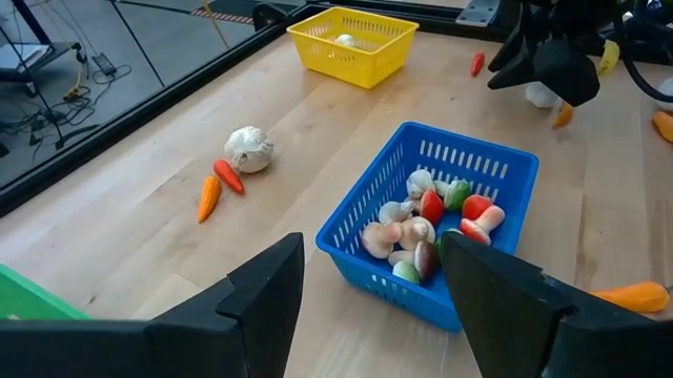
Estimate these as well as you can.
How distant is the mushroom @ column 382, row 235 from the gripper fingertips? 15.2 cm.
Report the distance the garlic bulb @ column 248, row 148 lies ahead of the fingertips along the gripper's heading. 22.8 cm.
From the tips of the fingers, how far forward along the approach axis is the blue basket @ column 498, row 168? 17.2 cm.
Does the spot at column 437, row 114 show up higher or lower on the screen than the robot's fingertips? Higher.
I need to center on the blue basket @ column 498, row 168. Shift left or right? Right.
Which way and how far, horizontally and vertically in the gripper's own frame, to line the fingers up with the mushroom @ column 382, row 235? 2.2 cm right, 6.4 cm down.
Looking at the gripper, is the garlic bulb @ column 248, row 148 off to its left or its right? Left.
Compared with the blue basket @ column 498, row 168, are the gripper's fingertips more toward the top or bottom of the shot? Bottom.
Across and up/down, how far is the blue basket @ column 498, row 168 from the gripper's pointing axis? 12.0 cm right, 2.1 cm down.
